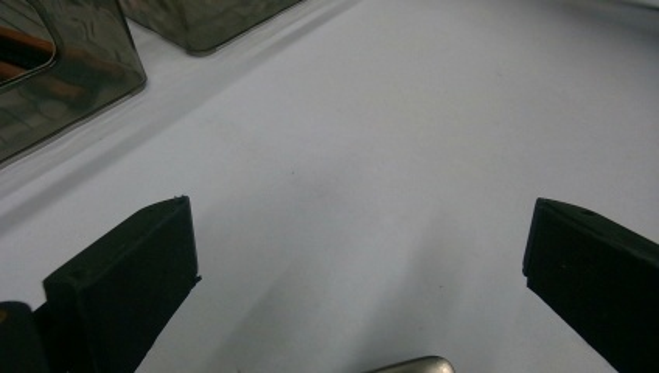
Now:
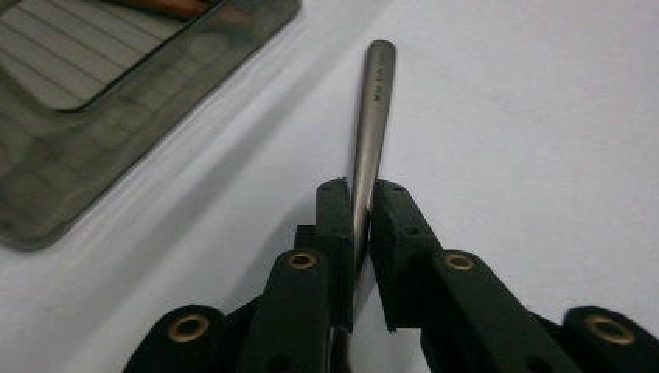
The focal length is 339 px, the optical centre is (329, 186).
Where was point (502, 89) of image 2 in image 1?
[301, 165]
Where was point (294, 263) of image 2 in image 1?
on the gripper
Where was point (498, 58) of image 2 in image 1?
[309, 138]
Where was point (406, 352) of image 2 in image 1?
out of view
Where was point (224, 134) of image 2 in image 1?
[20, 190]
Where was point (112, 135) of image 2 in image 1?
out of view
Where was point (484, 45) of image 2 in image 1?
[300, 126]
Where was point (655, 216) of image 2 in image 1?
[400, 291]
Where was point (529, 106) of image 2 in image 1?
[320, 182]
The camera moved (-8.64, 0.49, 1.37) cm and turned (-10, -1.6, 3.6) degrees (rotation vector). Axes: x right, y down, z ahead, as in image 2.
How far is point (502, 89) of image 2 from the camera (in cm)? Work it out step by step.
Match in image 1: (301, 165)
Lens distortion: small
Without the rotation = (301, 165) rotated by (10, 1.6, -3.6) degrees = (307, 106)
Parallax in x = 307 − 502 = -195 px
Pixels from centre = 307 − 329 = -22 px
Depth = (focal length × move right − pixels from centre × move ahead) ÷ parallax = (339 × (-8.64) − (-22) × 1.37) ÷ (-195) = (-2928.96 − (-30.14)) ÷ (-195) = -2898.82 ÷ (-195) = 14.9 cm
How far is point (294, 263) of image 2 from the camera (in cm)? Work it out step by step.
Match in image 1: it moves with the camera, so can't triangulate
Estimated depth ≈ 6.8 cm
